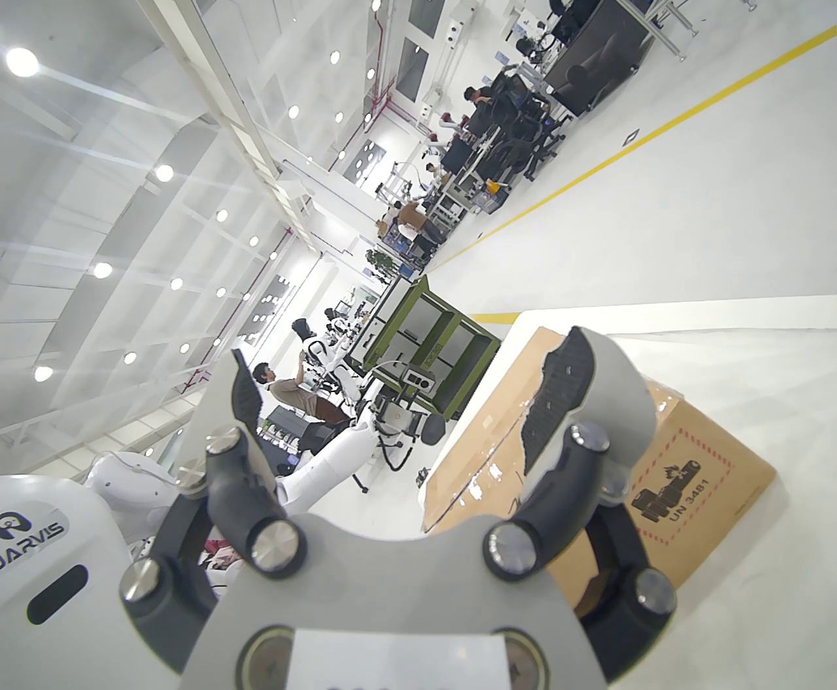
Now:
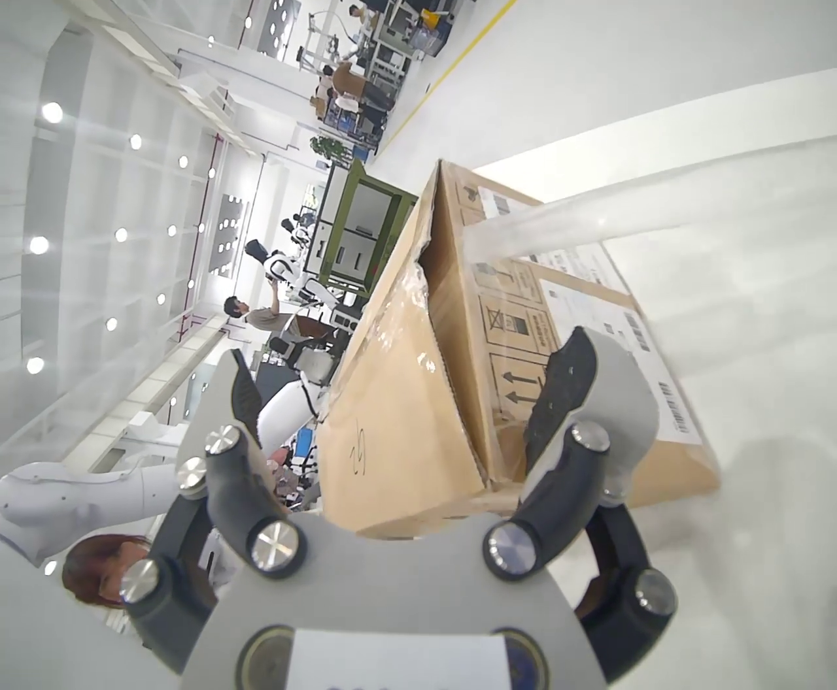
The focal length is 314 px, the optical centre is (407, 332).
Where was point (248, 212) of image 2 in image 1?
[292, 294]
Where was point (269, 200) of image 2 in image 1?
[313, 289]
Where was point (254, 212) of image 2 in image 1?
[297, 295]
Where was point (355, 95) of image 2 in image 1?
[415, 227]
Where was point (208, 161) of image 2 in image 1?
[273, 246]
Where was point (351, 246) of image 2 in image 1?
[395, 345]
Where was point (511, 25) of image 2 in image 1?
[557, 205]
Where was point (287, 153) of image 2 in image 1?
[342, 256]
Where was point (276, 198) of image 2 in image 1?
[320, 289]
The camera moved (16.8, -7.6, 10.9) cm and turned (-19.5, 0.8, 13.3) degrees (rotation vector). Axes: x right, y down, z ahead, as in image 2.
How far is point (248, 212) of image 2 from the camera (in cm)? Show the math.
Match in image 1: (292, 294)
Lens distortion: small
Corrected for the turn = (292, 294) rotated by (19.5, -0.8, -13.3) degrees = (257, 209)
Shift in x = 257 - 248 = 9 px, too small to triangulate
Depth ≈ 623.4 cm
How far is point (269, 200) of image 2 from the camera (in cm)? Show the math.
Match in image 1: (313, 289)
Lens distortion: small
Corrected for the turn = (313, 289) rotated by (19.5, -0.8, -13.3) degrees = (277, 198)
Shift in x = 277 - 269 = 8 px, too small to triangulate
Depth ≈ 608.3 cm
